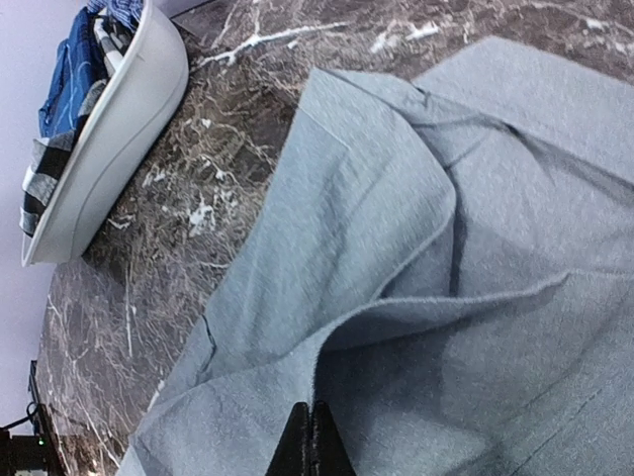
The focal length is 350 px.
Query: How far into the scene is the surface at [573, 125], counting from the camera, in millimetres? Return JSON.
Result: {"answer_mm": 99}
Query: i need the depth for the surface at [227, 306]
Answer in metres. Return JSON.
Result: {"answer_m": 0.191}
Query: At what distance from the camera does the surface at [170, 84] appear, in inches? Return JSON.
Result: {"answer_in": 11.2}
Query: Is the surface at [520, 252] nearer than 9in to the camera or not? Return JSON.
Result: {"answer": true}
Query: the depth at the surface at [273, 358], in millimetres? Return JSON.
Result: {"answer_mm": 163}
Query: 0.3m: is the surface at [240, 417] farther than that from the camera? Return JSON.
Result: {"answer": false}
